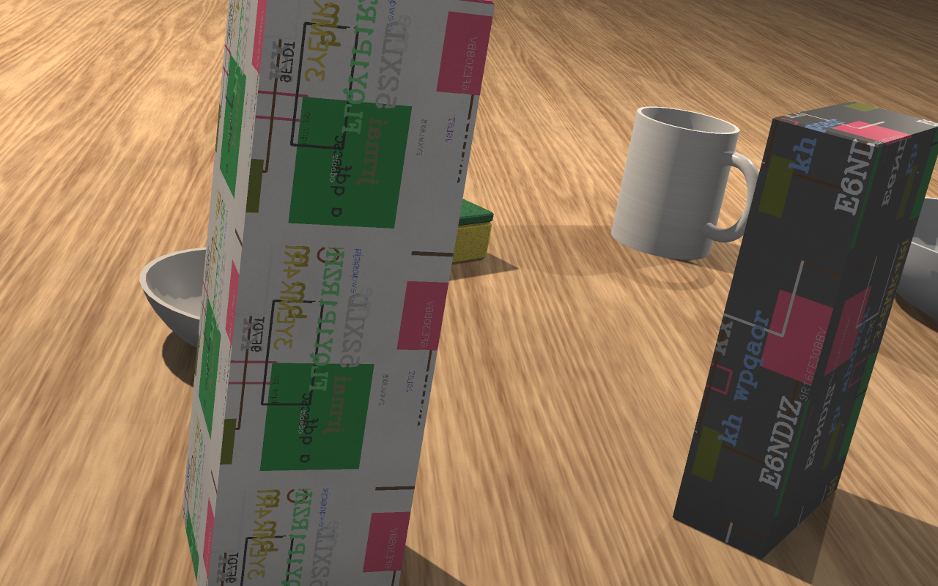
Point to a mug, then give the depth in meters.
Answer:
(678, 184), 0.854 meters

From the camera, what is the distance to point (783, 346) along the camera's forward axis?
1.554 feet

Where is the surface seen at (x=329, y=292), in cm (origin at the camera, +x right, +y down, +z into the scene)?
(-4.3, 0.0, 37.2)

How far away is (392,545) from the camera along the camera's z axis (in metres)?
0.416

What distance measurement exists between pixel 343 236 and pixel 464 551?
0.159m

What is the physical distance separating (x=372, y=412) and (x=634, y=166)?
1.700 ft

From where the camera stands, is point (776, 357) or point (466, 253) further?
point (466, 253)

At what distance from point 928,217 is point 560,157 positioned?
332mm

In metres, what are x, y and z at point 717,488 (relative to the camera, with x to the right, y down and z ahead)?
(0.103, 0.081, 0.503)

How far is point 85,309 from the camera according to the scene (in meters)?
0.624

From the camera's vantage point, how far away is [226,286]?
381mm

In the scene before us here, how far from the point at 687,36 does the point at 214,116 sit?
1287 millimetres

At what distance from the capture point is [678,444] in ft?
1.926

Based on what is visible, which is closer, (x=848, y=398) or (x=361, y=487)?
(x=361, y=487)

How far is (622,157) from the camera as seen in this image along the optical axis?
1.157 m

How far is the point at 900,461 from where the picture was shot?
611 millimetres

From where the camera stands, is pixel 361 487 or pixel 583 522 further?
pixel 583 522

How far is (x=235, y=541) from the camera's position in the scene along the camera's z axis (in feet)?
1.297
